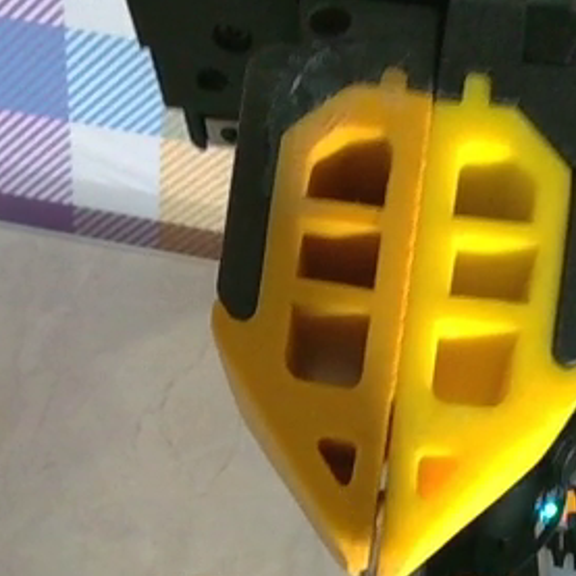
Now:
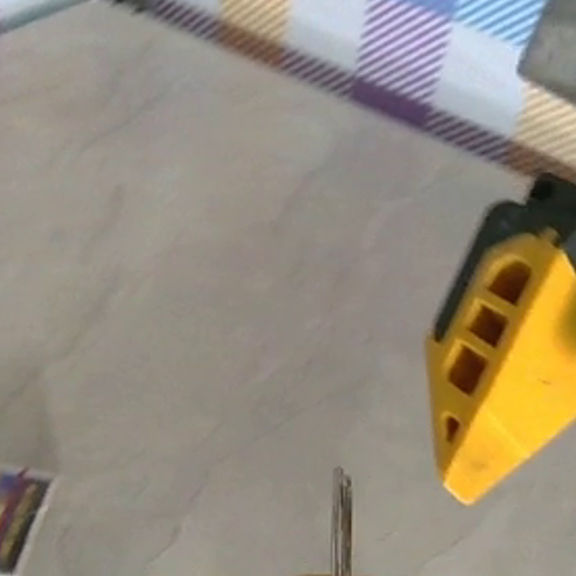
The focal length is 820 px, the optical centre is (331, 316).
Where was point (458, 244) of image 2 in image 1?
[122, 340]
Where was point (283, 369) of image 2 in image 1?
out of view
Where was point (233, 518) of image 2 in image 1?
out of view
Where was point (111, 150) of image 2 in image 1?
out of view
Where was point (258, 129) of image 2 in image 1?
out of view
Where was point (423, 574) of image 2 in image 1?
out of view
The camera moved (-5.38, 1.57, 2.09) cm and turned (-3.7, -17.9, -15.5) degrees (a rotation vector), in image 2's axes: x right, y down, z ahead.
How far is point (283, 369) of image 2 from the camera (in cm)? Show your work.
Same point in image 1: out of view, so can't triangulate
Depth by eye: about 50.9 cm
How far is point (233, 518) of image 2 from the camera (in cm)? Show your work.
Same point in image 1: out of view, so can't triangulate
Depth by eye: about 42.7 cm
